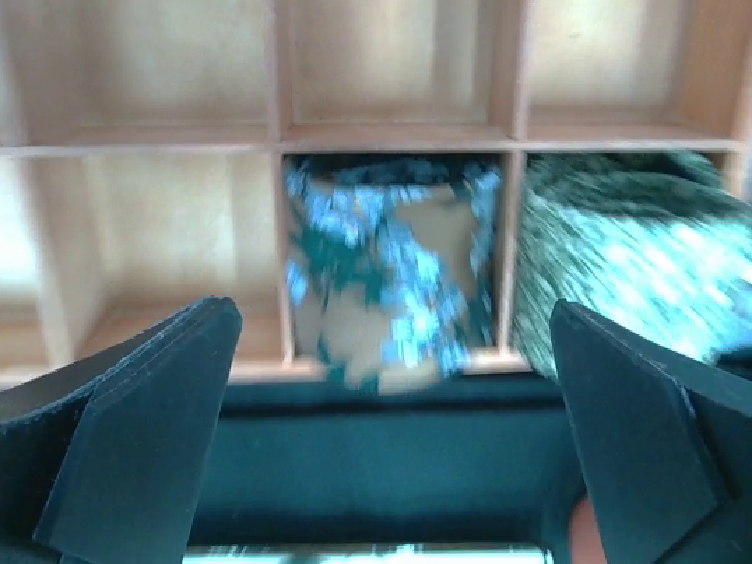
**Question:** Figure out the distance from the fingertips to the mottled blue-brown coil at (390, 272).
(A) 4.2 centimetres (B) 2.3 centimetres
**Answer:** B

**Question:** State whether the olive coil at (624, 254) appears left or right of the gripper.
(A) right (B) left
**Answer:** A

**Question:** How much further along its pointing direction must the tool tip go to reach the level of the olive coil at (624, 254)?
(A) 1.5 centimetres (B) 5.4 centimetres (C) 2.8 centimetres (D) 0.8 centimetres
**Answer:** C

